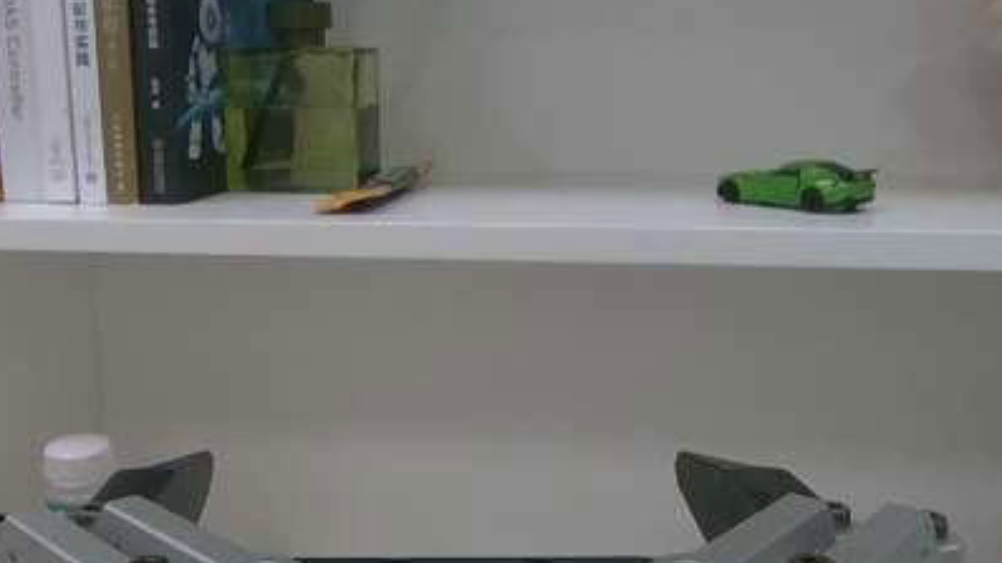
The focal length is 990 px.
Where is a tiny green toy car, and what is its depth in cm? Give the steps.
Pixel: (813, 185)
Endpoints: (718, 185), (874, 185)
Size in the image = 874 - 718 = 156 px
Real size ≈ 7.9 cm
Depth = focal length * real size / size in the image = 990 * 7.9 / 156 = 50.1 cm
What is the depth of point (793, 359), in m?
0.70
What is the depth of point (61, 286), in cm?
74.9
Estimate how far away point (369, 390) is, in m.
0.77
